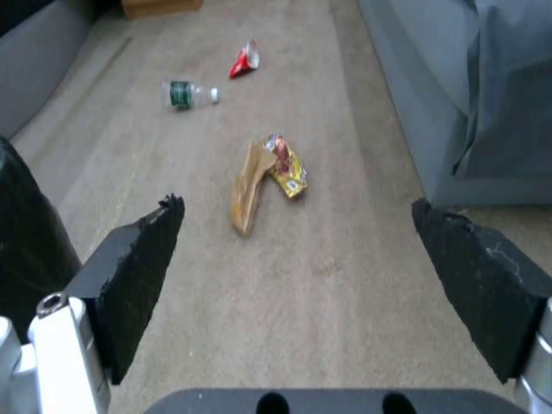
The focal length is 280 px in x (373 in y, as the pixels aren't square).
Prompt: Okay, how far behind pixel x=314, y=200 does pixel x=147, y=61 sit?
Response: Approx. 21.5 inches

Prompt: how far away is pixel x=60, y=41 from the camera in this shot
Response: Approx. 46.0 inches

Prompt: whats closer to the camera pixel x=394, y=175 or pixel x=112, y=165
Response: Pixel x=394, y=175

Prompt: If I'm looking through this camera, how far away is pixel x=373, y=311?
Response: Approx. 18.4 inches

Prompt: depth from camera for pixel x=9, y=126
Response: Approx. 36.2 inches

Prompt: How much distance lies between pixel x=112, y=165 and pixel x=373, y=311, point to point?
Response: Approx. 29.0 inches

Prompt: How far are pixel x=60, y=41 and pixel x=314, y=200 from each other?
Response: Approx. 49.0 inches

